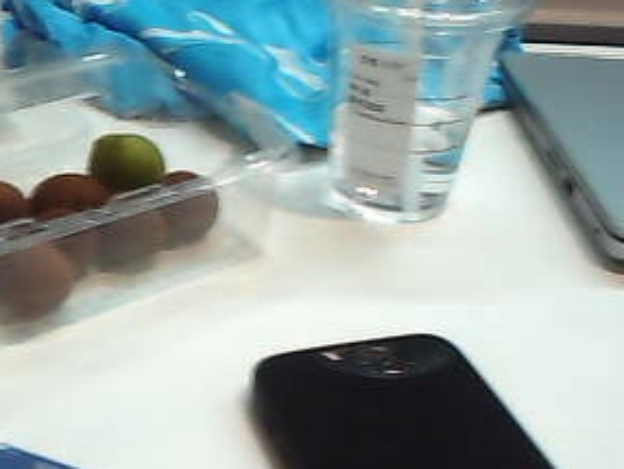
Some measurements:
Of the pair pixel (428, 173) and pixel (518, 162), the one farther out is pixel (518, 162).
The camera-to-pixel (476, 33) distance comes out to 42 cm.
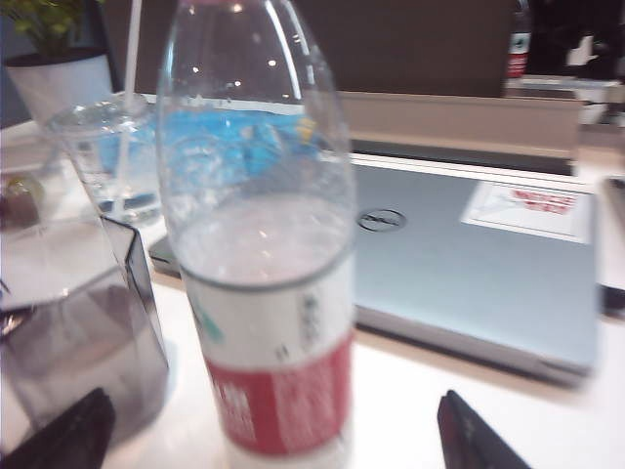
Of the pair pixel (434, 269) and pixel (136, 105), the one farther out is pixel (136, 105).
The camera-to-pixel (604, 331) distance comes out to 28 cm.
